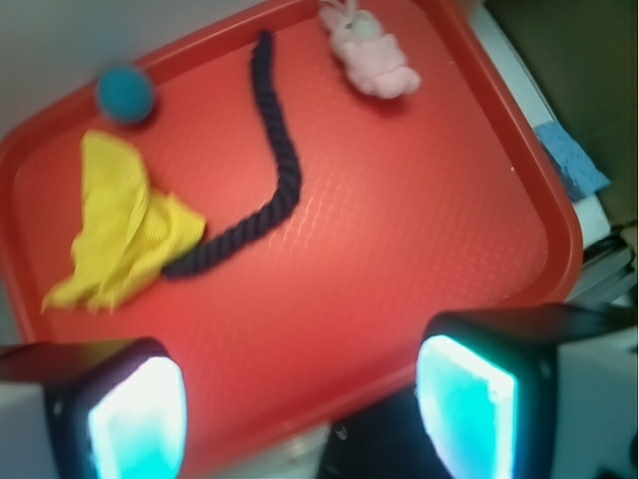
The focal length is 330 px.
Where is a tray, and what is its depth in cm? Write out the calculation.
Pixel: (435, 209)
Opposite edges: (181, 40), (364, 404)
Size in pixels = sqrt((364 - 181)^2 + (404 - 40)^2) = 407 px
Actual size: about 30.4 cm
Depth = focal length * actual size / size in pixels = 330 * 30.4 / 407 = 24.6 cm
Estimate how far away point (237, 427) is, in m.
0.232
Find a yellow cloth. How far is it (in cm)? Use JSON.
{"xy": [138, 229], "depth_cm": 21.1}
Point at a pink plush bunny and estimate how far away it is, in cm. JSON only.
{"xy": [375, 62], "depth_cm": 22.5}
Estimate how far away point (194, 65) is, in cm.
26.0
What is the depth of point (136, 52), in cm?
24.8
